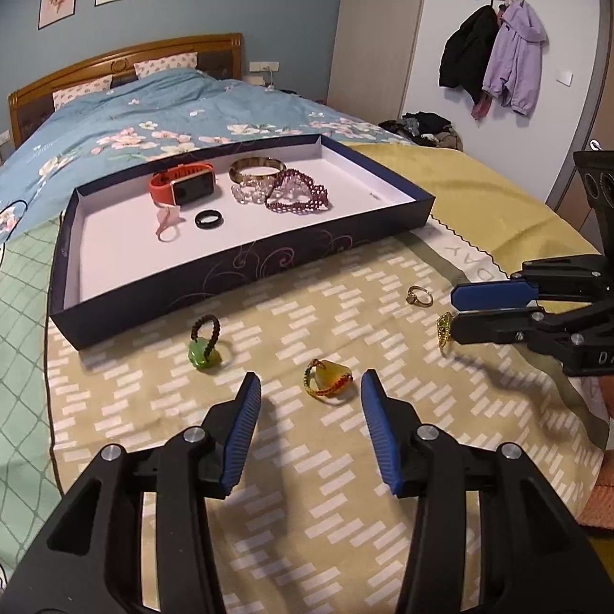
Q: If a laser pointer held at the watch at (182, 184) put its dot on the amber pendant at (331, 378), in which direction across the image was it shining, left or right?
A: right
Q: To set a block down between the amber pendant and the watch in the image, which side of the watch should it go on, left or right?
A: right
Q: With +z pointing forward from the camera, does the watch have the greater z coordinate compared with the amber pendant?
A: yes
